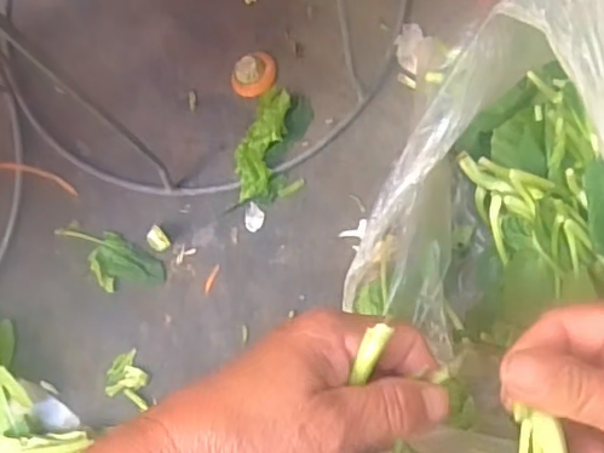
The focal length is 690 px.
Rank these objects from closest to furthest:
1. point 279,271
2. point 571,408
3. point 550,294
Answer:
point 571,408
point 550,294
point 279,271

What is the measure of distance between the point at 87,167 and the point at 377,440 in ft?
1.254

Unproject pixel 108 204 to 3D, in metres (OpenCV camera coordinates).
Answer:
(-0.156, -0.018, 0.551)

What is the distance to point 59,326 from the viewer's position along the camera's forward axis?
550mm

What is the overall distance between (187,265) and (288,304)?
88 millimetres

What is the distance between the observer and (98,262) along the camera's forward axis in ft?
1.800

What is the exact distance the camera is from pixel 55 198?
0.556 meters

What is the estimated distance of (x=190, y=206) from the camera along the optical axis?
54.3cm

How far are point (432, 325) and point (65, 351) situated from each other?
29.0 cm

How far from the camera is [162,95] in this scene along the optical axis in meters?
0.556

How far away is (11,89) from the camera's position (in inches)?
22.31

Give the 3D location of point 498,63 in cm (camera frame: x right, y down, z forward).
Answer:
(9.5, -7.8, 33.1)

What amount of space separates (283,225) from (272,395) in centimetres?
29.5

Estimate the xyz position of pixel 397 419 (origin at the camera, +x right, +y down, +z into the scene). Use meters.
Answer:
(0.036, 0.073, 0.260)

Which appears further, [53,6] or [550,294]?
[53,6]

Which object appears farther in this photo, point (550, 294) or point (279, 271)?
point (279, 271)

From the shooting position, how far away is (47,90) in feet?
1.839

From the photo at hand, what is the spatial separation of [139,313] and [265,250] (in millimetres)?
112

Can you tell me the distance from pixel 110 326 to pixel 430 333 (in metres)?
0.250

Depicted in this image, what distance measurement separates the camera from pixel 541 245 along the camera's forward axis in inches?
18.41

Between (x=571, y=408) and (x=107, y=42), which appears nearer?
(x=571, y=408)

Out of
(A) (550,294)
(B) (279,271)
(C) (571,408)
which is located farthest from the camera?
(B) (279,271)

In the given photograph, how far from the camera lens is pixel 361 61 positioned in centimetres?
53.8
